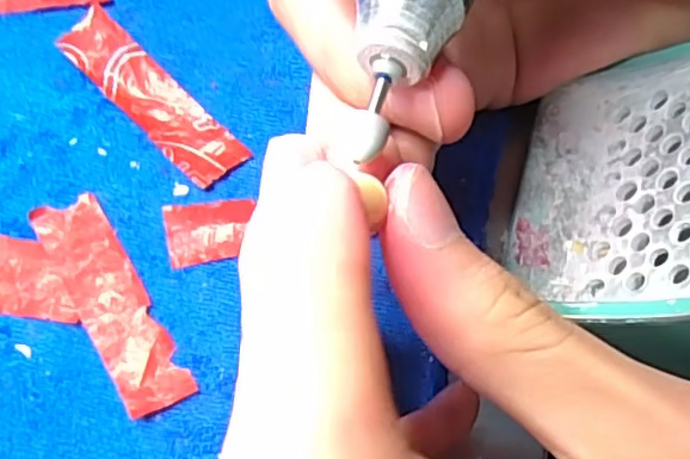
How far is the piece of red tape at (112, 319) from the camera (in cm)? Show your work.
Edges: (60, 208), (167, 409)
True size: about 5.4 cm
Size in the image = sqrt((167 - 60)^2 + (409 - 208)^2) = 228 px
Focal length: about 660 px
Depth = focal length * true size / size in the image = 660 * 5.4 / 228 = 15.6 cm
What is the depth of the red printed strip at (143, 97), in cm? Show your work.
Edges: (75, 25), (228, 173)
True size: about 5.6 cm
Size in the image = sqrt((228 - 75)^2 + (173 - 25)^2) = 213 px
Depth = focal length * true size / size in the image = 660 * 5.6 / 213 = 17.4 cm
